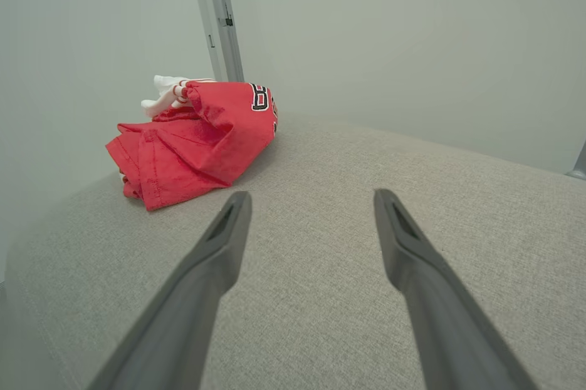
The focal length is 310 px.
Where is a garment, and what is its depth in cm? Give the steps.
Location: (183, 154)
Opposite edges: (117, 164), (276, 111)
Size in the image = √((276 − 117)² + (164 − 111)²) = 168 px
Real size ≈ 21.0 cm
Distance = focal length × real size / size in the image = 310 × 21.0 / 168 = 38.8 cm
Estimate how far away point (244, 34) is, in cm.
98.3
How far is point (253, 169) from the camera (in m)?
0.411
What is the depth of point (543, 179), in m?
0.356
